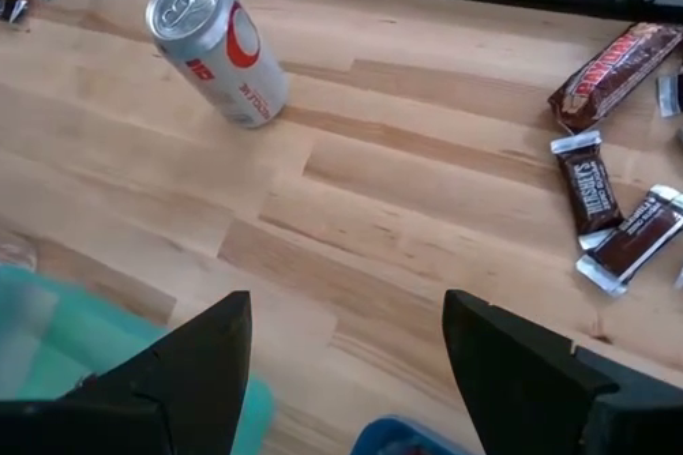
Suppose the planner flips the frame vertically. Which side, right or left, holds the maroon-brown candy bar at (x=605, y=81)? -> right
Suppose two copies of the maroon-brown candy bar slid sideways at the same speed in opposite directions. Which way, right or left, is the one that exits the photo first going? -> right
